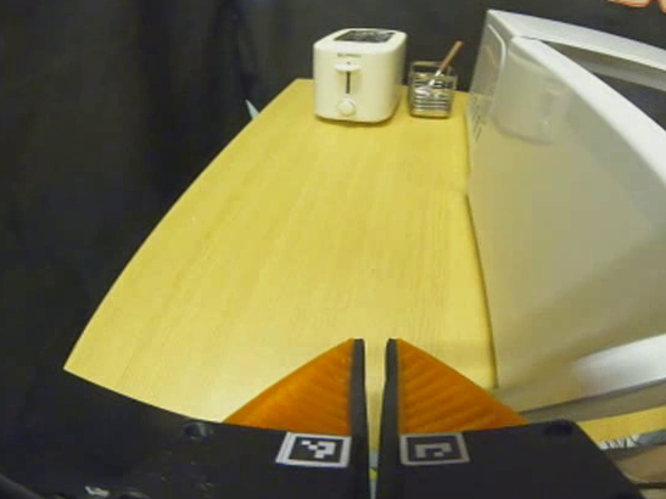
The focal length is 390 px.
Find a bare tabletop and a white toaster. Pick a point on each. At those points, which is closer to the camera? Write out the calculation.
Bare tabletop: pixel (292, 250), depth ~ 37.6 cm
White toaster: pixel (359, 74), depth ~ 53.0 cm
Depths: 37.6 < 53.0
Answer: bare tabletop
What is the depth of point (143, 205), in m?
0.550
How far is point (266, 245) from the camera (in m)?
0.377
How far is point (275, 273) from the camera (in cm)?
34.9
